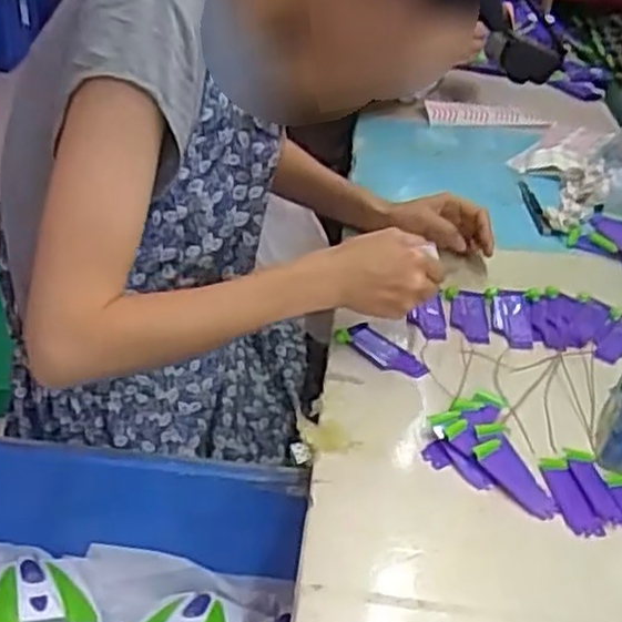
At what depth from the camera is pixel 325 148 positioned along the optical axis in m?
1.32

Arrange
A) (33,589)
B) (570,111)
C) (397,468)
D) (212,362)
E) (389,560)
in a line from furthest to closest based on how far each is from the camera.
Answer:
1. (570,111)
2. (212,362)
3. (33,589)
4. (397,468)
5. (389,560)

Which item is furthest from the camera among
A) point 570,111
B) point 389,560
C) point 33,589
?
point 570,111

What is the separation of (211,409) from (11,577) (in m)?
0.23

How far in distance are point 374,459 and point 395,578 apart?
0.12m

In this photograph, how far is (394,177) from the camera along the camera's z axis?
4.169 ft

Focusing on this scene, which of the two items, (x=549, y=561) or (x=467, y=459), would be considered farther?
(x=467, y=459)

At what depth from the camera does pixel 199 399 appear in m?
0.83

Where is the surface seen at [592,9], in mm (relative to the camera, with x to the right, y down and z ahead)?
(655, -692, 1974)

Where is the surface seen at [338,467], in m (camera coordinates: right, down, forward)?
(0.022, 0.122, 0.640)

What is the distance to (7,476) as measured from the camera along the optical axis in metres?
0.73

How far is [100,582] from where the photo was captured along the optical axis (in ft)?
2.57

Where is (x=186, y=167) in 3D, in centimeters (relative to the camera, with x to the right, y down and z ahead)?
(-10.5, -11.9, 73.6)

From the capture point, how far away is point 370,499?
60.9 centimetres

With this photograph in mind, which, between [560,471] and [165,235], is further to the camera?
[165,235]

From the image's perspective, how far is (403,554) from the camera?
0.56 meters

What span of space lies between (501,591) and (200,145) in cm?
43.6

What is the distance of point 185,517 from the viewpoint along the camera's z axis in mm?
736

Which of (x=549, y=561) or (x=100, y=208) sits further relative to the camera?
(x=100, y=208)

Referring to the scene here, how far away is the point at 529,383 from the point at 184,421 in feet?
1.10

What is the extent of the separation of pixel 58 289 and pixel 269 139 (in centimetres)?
23.1

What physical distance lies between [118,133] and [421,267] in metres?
0.27

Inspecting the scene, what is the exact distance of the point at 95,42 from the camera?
0.63 meters
